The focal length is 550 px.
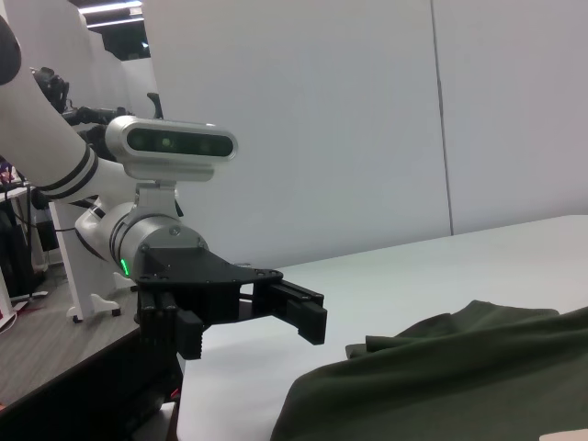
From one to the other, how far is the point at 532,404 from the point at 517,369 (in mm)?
38

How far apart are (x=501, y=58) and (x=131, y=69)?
3.593m

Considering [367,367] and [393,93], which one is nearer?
[367,367]

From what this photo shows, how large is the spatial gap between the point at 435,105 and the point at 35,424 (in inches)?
25.72

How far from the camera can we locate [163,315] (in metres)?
0.302

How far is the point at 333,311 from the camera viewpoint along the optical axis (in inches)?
24.00

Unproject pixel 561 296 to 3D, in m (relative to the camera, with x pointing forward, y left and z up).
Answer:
(0.554, -0.259, -0.073)

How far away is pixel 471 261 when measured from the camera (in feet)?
2.322

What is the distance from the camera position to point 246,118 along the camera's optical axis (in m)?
0.801

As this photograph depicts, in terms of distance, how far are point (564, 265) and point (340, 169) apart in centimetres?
33.3

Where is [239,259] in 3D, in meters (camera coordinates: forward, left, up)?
(0.840, 0.091, -0.056)

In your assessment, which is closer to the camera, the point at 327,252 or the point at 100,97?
the point at 327,252

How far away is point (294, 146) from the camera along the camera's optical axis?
2.677 feet

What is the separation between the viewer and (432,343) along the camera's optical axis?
1.366 ft

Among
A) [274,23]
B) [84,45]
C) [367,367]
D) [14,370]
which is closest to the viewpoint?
[367,367]

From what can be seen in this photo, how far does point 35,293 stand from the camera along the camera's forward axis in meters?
3.576

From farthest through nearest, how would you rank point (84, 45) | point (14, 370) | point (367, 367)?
1. point (84, 45)
2. point (14, 370)
3. point (367, 367)

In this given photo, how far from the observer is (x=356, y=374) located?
1.341 feet

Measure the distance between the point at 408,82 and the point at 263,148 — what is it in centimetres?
23.1

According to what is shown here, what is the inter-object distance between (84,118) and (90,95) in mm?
1515

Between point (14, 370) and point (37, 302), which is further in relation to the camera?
point (37, 302)

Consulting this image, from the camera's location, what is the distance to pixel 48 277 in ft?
13.335

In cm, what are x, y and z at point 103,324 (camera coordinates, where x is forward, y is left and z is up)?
(292.1, 102.0, -53.2)
